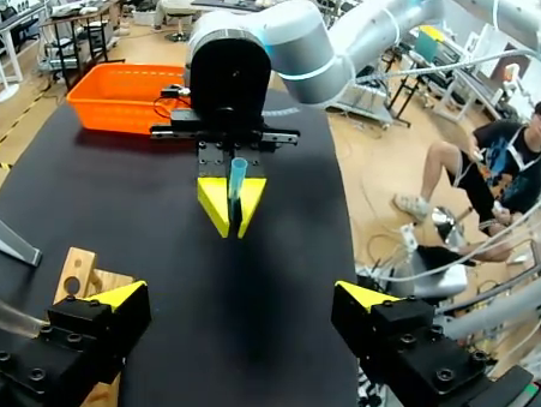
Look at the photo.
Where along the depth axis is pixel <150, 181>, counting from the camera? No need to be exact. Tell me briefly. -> From where the picture was taken, pixel <150, 181> is about 39 cm away.
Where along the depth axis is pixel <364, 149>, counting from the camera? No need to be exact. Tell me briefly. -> From where the picture was taken, pixel <364, 149> is about 186 cm away.
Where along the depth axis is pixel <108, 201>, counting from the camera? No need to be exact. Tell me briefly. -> From where the picture was taken, pixel <108, 201> is about 35 cm away.
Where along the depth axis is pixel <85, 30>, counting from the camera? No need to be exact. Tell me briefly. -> From where the picture was taken, pixel <85, 30> is about 162 cm away.
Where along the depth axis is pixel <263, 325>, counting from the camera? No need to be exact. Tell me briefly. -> From where the picture was taken, pixel <263, 325> is about 31 cm away.
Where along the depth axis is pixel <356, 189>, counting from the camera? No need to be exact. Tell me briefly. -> From where the picture was taken, pixel <356, 189> is about 160 cm away.
